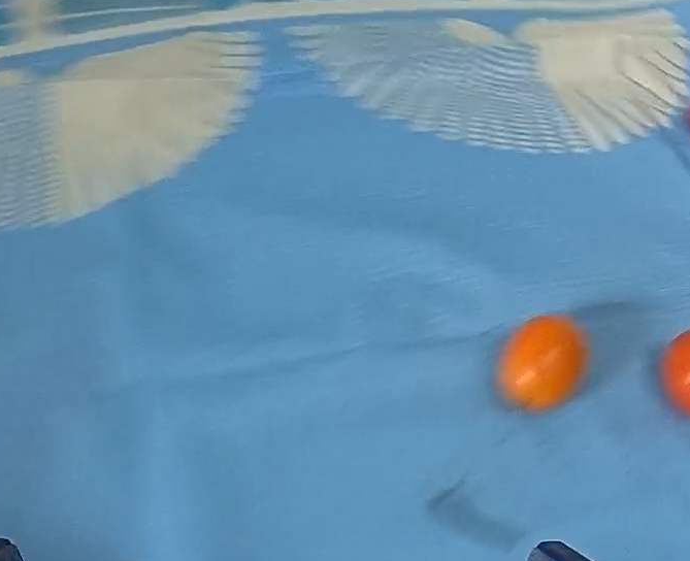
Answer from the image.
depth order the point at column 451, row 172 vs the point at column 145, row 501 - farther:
the point at column 451, row 172
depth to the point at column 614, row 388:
32cm
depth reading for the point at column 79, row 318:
35cm
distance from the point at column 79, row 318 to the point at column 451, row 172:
21cm
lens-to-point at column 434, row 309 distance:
35cm
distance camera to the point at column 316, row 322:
35cm
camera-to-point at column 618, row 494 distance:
29cm
